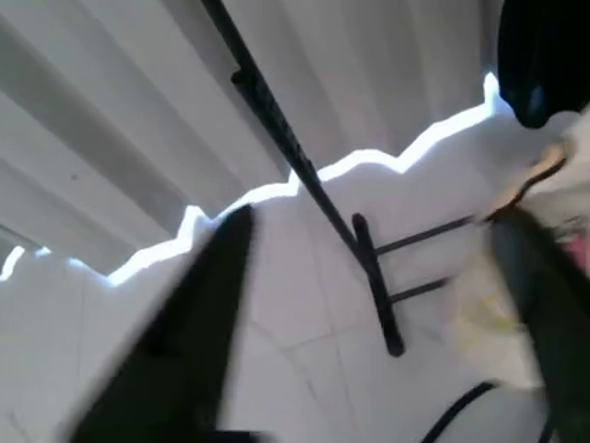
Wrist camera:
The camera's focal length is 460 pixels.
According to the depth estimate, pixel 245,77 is 60.2 cm from the camera.
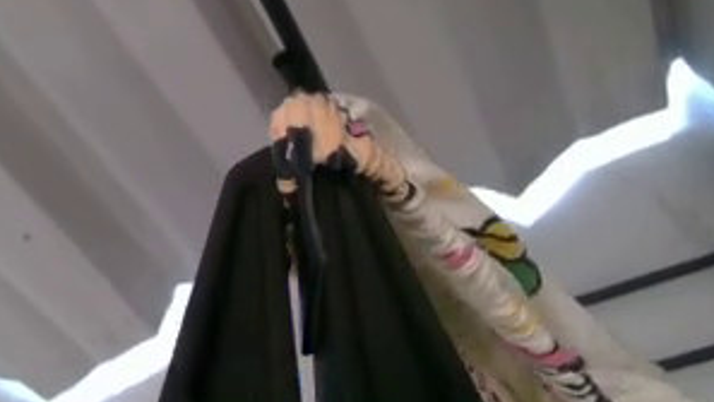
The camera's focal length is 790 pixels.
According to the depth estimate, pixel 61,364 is 151.3 cm from the camera.
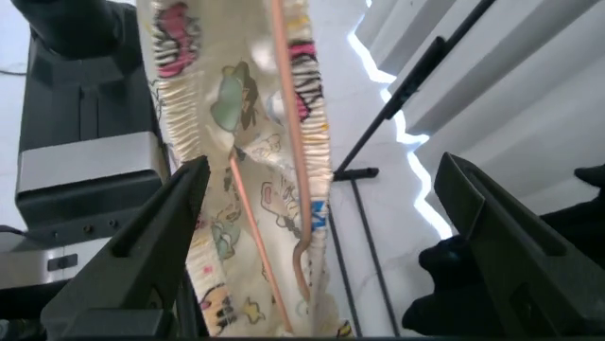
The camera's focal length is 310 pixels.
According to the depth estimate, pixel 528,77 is 90.9 cm from the camera.
